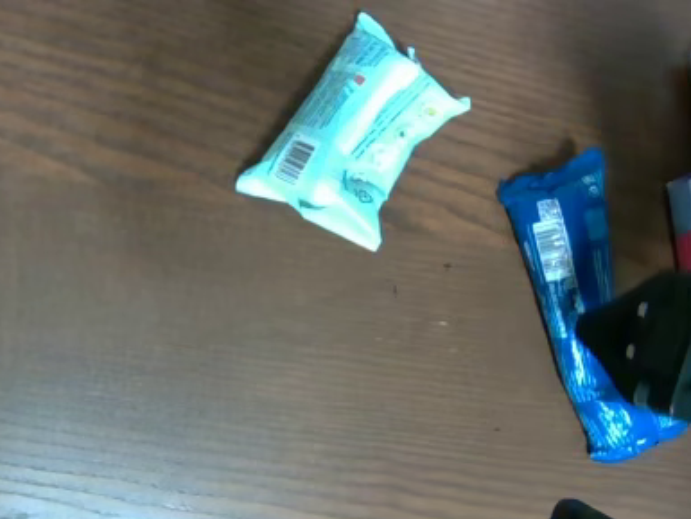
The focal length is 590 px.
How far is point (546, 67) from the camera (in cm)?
37.8
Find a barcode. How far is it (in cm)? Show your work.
Position in the image: (295, 160)
Opposite edges: (285, 179), (306, 140)
Apparent size = sqrt((306 - 285)^2 + (179 - 140)^2) = 44 px
True size: about 2.4 cm
Depth = focal length * true size / apparent size = 590 * 2.4 / 44 = 32.2 cm
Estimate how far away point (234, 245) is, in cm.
33.4
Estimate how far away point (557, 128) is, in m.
0.38
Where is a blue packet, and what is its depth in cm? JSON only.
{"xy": [553, 200], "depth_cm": 35.5}
